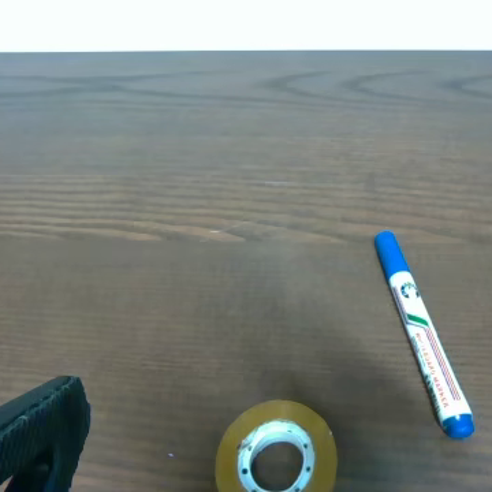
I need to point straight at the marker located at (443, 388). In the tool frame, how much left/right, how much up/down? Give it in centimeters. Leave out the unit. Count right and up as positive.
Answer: (+8.0, -9.5)
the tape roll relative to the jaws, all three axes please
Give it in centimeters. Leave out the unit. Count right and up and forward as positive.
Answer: (-0.5, -9.9, +8.6)
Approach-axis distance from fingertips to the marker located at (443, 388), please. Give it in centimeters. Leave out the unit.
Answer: 10.3
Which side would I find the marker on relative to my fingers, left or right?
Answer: right
